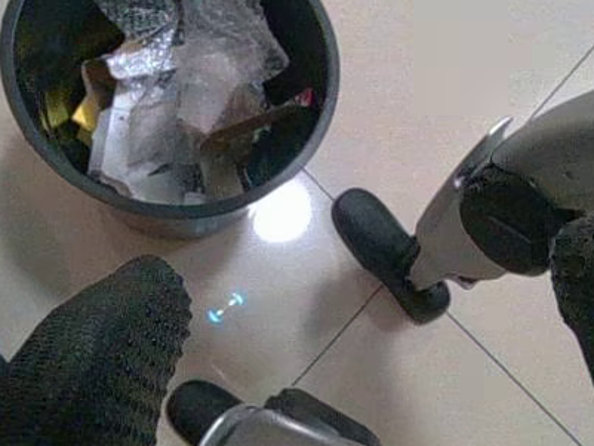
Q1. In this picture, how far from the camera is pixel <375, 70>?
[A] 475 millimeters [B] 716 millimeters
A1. [B]

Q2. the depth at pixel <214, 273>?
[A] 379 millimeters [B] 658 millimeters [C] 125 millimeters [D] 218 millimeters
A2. [B]

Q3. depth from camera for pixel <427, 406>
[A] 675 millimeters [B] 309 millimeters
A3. [A]

